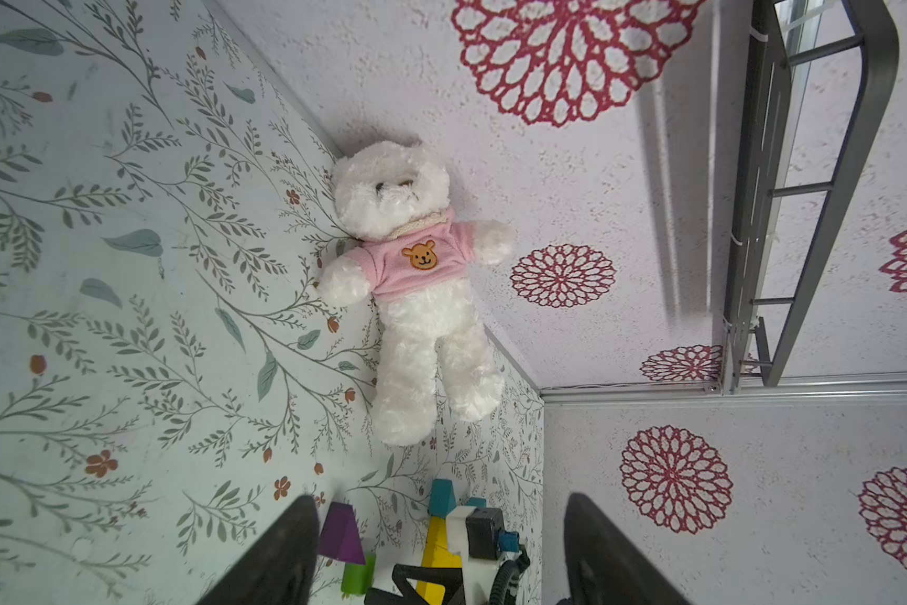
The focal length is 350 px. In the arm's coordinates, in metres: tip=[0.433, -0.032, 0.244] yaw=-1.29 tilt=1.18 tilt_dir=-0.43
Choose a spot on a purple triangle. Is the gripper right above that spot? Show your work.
Purple triangle: pixel (340, 544)
Where the gripper would land: (447, 510)
Offset right in the image ≈ 0.159 m, after correcting for the viewing angle (in raw pixels, the point is left of the landing spot)
Offset up in the image ≈ -0.070 m
Image right, in the arm's axes = (cos(yaw), sin(yaw)) = (cos(-1.29), sin(-1.29)) = (0.277, -0.961)
Image up, in the arm's axes = (-sin(yaw), cos(yaw)) = (0.961, 0.277)
Move = offset right × image right + offset up × image up = 0.159 × (0.277, -0.961) + (-0.070) × (0.961, 0.277) = (-0.023, -0.172) m
Goal = tip + move = (0.433, -0.032) + (-0.023, -0.172) = (0.410, -0.204) m
Length of the move = √((-0.023)² + (-0.172)²) = 0.174 m
Lined up (within 0.02 m)? 0.174 ≥ 0.02, so no
